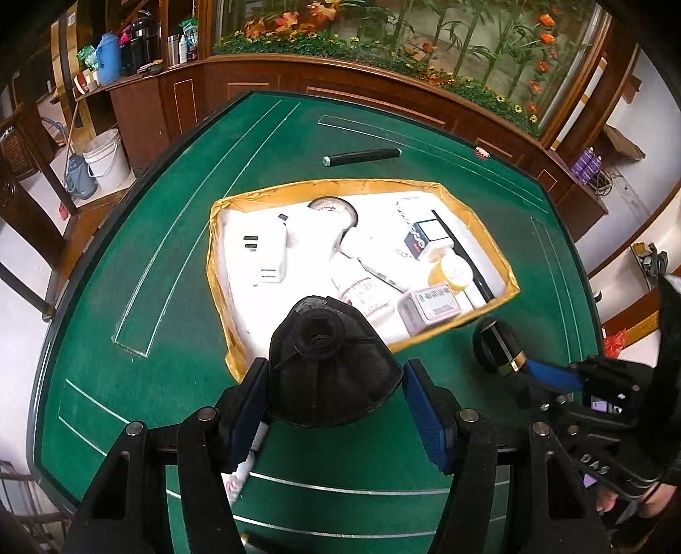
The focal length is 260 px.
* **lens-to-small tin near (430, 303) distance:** 220 millimeters
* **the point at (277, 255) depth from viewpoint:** 220 millimeters
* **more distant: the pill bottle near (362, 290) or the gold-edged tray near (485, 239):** The gold-edged tray
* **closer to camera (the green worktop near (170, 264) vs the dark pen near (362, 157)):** The green worktop
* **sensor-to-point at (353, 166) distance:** 363 millimeters
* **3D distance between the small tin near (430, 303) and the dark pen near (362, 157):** 266 millimeters
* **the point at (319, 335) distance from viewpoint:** 121 millimeters
